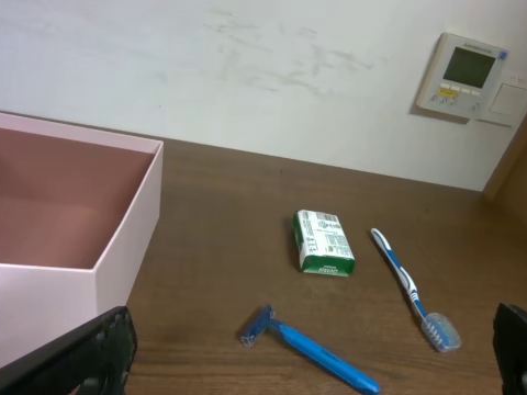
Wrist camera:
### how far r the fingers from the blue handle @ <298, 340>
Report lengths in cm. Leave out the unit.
21.0

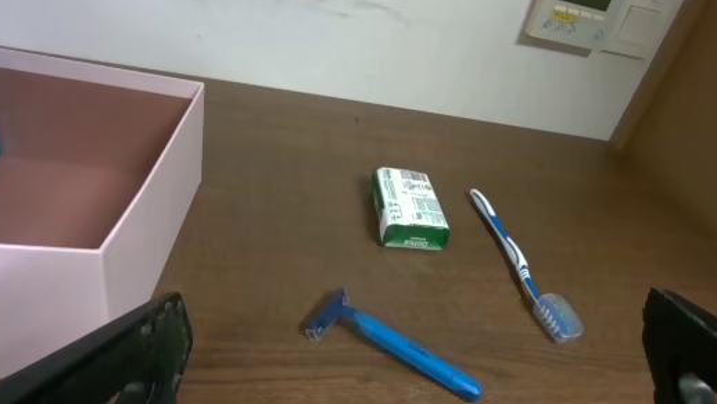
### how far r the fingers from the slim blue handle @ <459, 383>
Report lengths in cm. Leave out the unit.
21.3

